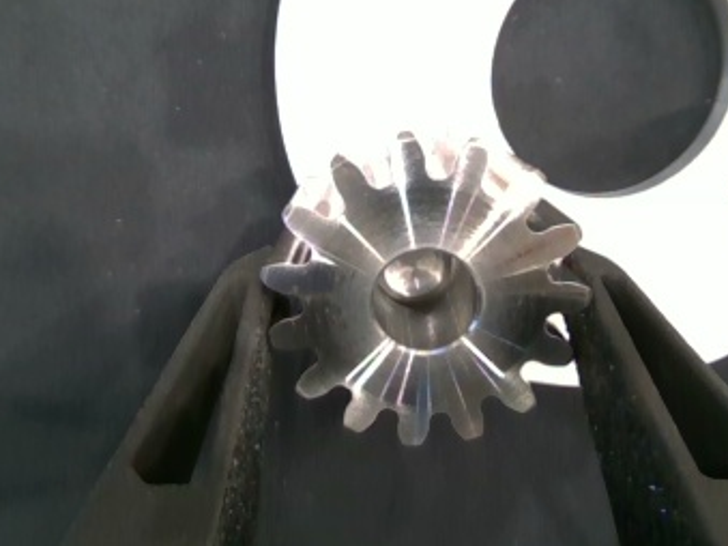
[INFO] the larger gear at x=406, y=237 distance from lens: 10.1 centimeters
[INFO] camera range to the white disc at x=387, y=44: 14.1 centimeters
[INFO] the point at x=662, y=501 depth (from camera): 7.9 centimeters
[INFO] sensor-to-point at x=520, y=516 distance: 17.7 centimeters
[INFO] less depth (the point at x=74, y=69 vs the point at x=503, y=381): The point at x=503, y=381
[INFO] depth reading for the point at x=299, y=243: 11.0 centimeters
